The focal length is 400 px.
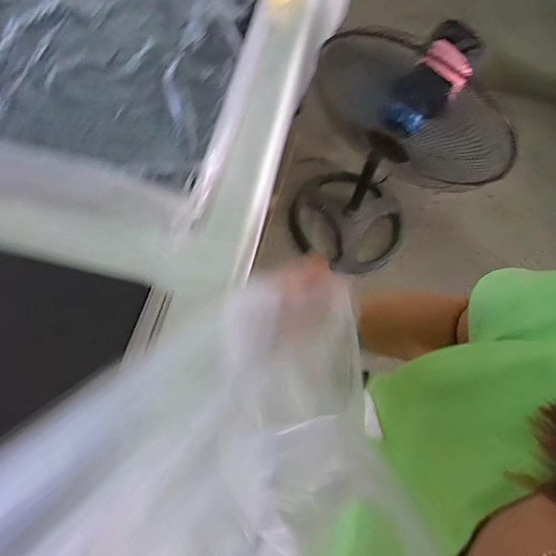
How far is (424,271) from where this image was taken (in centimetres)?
151.4

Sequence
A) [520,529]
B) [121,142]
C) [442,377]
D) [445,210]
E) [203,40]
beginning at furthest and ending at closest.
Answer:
[445,210] > [203,40] > [121,142] > [442,377] > [520,529]

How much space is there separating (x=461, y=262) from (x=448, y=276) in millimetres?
70

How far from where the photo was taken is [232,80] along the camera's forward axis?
1.708ft

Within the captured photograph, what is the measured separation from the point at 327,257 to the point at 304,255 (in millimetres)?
112

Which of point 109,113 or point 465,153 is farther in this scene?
point 465,153

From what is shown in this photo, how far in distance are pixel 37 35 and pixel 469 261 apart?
1418 mm

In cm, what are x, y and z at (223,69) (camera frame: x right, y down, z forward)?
(-7.2, -27.9, 51.8)

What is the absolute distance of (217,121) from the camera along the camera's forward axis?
0.501 metres

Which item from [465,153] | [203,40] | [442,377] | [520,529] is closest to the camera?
[520,529]

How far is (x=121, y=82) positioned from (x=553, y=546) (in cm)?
56.9

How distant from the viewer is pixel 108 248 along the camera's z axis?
1.460ft

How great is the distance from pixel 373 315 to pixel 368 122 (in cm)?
52.0

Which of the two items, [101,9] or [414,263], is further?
[414,263]

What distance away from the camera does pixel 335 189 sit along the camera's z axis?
145.8cm

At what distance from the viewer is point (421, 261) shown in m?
1.503

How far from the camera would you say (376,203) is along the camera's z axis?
1.440 metres

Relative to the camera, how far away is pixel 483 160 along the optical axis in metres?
0.689

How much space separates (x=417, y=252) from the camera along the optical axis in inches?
58.84

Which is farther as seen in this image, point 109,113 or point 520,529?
point 109,113

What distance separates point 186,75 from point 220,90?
0.046 meters

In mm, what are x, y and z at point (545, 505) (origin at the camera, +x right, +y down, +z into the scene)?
(107, 90, 166)

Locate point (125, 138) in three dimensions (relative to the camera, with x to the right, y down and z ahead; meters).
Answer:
(-0.177, -0.164, 0.463)
